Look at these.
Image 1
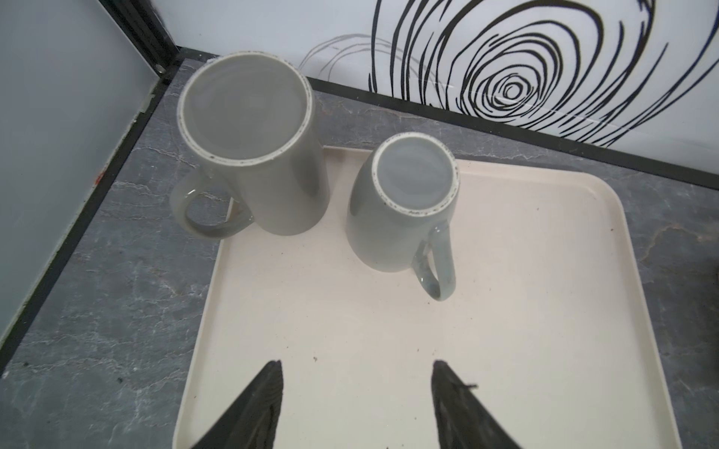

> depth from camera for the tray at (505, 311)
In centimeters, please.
Around 22.6 centimetres.
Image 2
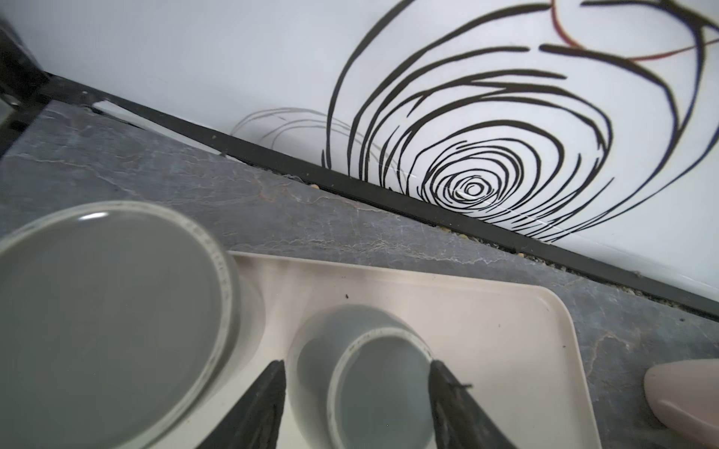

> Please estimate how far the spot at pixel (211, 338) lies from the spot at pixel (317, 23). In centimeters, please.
It comes to 18.4 centimetres.
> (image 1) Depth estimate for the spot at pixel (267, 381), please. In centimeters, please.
I'd say 8.0 centimetres.
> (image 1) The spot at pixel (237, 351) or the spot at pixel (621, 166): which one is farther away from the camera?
The spot at pixel (621, 166) is the farther one.
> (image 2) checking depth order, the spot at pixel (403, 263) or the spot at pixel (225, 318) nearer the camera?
The spot at pixel (225, 318) sits closer.
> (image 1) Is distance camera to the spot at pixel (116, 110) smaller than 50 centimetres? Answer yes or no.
Yes.
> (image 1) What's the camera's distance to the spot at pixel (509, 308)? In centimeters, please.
Its depth is about 22.7 centimetres.
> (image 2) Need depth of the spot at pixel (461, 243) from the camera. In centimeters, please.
Maybe 26.3 centimetres.
